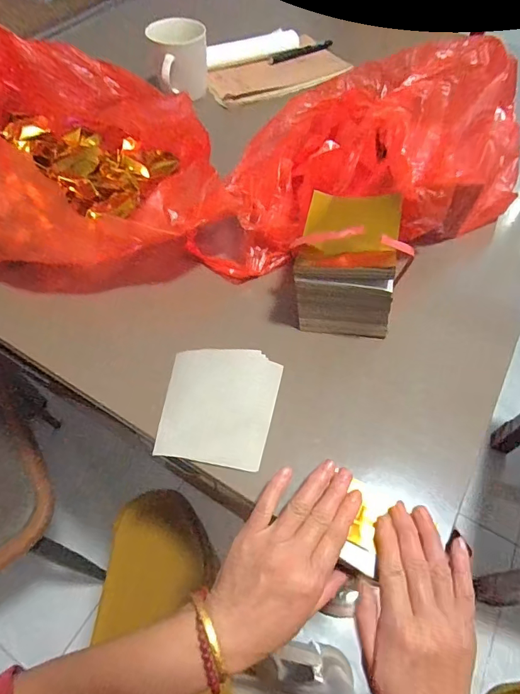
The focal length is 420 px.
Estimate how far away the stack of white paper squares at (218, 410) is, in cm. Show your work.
Edges: (233, 349), (206, 464)
True size ≈ 11.2 cm
Apparent size = √((233 − 206)² + (464 − 349)²) = 118 px
Depth = focal length × true size ÷ apparent size = 420 × 11.2 ÷ 118 = 39.9 cm
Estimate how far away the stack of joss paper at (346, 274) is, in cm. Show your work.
Edges: (353, 197), (353, 336)
True size ≈ 13.9 cm
Apparent size = 336 − 197 = 139 px
Depth = focal length × true size ÷ apparent size = 420 × 13.9 ÷ 139 = 42.0 cm
